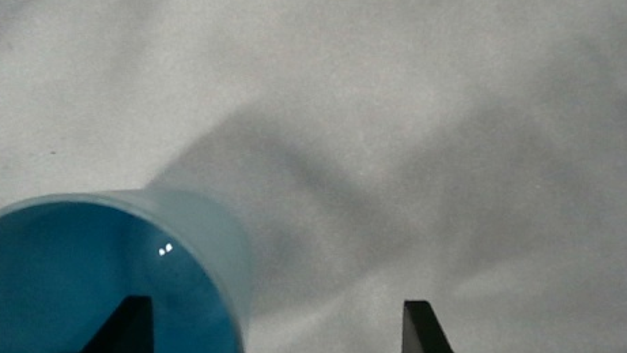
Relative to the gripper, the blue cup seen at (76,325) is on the left.
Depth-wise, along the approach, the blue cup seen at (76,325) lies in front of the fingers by 0.007 m.
